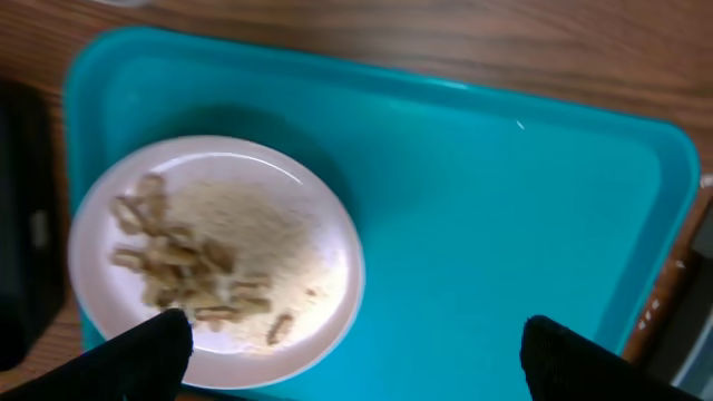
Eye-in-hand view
Along the tool axis, the teal tray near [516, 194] sits beyond the tool tip by sixteen centimetres.
The teal tray lies to the gripper's right.
